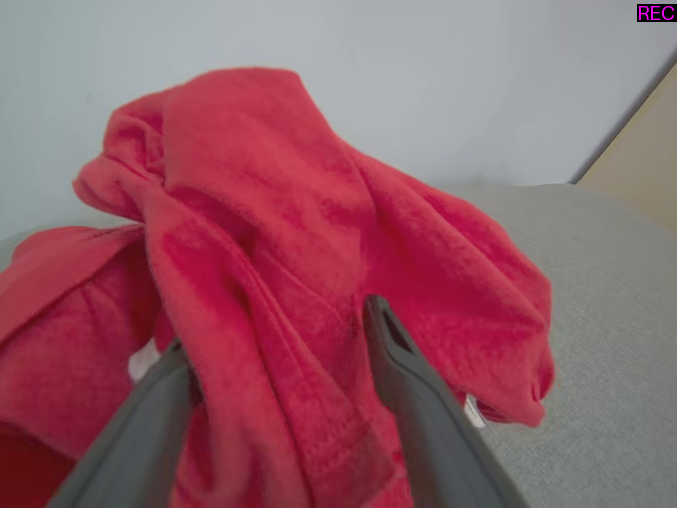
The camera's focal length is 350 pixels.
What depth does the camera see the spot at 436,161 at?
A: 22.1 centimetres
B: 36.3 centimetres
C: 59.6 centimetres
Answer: C: 59.6 centimetres
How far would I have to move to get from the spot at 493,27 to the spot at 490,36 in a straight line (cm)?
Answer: 1.0 centimetres
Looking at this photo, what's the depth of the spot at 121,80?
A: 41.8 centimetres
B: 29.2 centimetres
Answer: B: 29.2 centimetres
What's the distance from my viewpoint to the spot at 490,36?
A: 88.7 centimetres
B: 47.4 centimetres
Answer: B: 47.4 centimetres
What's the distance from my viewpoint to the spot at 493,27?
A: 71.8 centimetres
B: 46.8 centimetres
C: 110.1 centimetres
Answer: B: 46.8 centimetres
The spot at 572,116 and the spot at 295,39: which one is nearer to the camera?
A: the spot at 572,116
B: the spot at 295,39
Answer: B: the spot at 295,39
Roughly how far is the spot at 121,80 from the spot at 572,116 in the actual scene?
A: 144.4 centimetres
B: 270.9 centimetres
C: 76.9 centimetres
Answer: C: 76.9 centimetres
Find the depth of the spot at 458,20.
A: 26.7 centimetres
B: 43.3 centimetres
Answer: B: 43.3 centimetres
